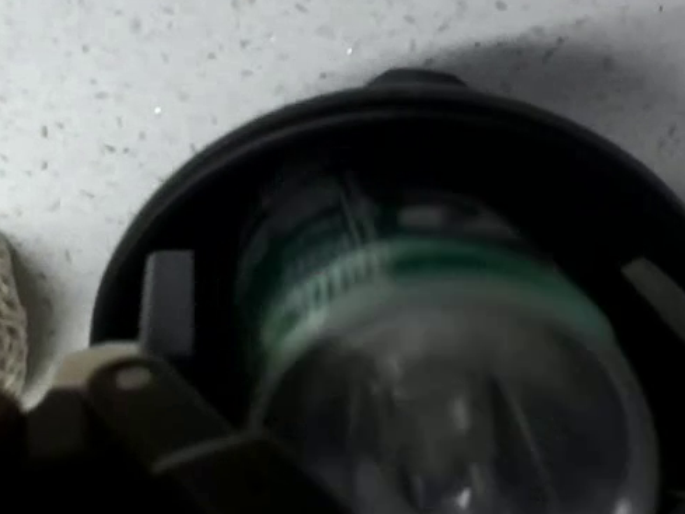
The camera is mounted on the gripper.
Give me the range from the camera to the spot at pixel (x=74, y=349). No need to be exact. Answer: 267 mm
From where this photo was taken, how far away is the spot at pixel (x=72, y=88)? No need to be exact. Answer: 233 mm
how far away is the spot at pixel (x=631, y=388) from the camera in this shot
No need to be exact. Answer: 153 mm
